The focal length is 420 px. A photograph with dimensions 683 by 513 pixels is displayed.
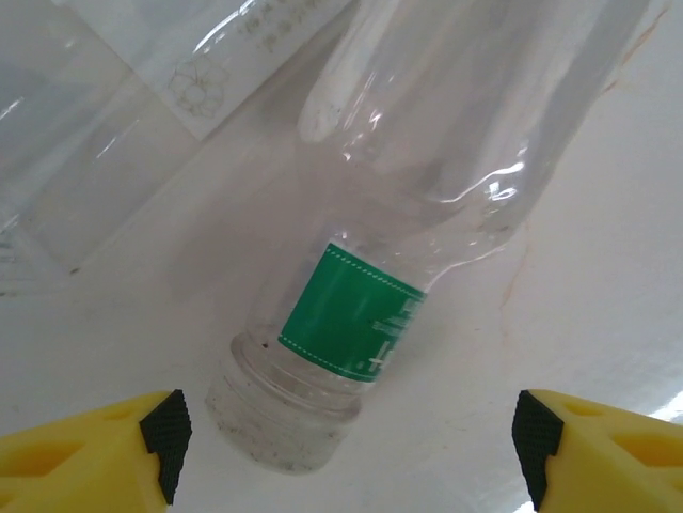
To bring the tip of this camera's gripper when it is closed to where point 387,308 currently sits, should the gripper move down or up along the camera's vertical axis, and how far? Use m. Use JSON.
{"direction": "up", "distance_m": 0.022}

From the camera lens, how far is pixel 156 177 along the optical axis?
14.9 centimetres

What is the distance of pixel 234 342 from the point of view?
11.2 centimetres

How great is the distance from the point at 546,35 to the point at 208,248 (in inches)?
5.53

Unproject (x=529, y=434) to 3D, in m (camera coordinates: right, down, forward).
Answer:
(0.039, 0.037, 0.086)

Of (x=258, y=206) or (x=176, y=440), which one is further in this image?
(x=258, y=206)

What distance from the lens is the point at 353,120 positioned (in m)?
0.147

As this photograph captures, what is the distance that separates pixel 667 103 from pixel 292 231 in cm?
13.7

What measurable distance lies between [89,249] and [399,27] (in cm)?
13.6

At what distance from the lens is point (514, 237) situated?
144 millimetres

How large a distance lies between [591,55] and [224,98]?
0.130 m

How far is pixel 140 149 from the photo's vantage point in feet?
0.491

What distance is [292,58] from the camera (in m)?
0.149

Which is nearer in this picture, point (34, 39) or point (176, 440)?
point (176, 440)

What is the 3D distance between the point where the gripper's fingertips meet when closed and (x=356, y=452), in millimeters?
59

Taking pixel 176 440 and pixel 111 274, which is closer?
pixel 176 440

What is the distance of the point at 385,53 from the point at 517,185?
65 mm

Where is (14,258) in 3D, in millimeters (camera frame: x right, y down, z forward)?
(-118, 1, 150)

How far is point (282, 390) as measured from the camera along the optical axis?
0.327ft

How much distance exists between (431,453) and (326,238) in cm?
9.0

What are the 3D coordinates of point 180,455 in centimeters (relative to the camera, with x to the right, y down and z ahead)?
(-3.6, 4.4, 9.3)

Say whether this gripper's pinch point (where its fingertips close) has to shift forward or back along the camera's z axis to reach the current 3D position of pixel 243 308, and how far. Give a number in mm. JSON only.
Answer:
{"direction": "forward", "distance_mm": 52}

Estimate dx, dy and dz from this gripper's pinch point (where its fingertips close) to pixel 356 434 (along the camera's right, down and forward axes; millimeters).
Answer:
(4, 26, 50)

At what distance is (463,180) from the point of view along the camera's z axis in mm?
145

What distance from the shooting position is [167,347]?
14.6 centimetres
